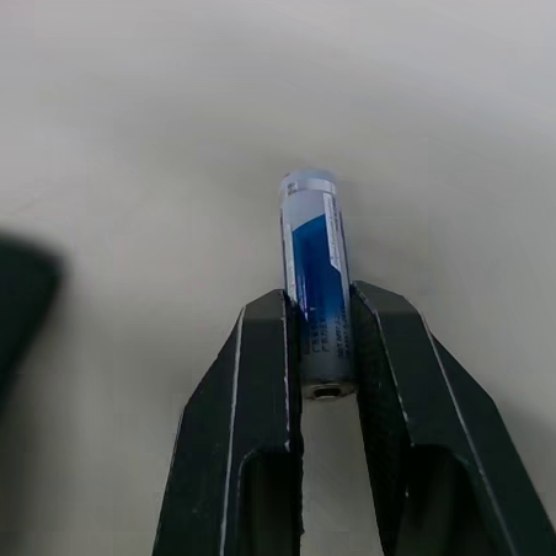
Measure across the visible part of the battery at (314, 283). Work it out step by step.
True size ≈ 1.2 cm
Endpoints: (285, 287), (349, 279)
Apparent size = sqrt((349 - 285)^2 + (287 - 279)^2) = 64 px
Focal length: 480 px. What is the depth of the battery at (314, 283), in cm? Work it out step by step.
Depth = focal length * true size / apparent size = 480 * 1.2 / 64 = 9.0 cm
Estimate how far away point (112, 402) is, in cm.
9.9
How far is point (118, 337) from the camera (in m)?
0.11
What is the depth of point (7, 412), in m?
0.10
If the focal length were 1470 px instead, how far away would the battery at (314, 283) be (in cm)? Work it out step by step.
Depth = focal length * true size / apparent size = 1470 * 1.2 / 64 = 27.6 cm
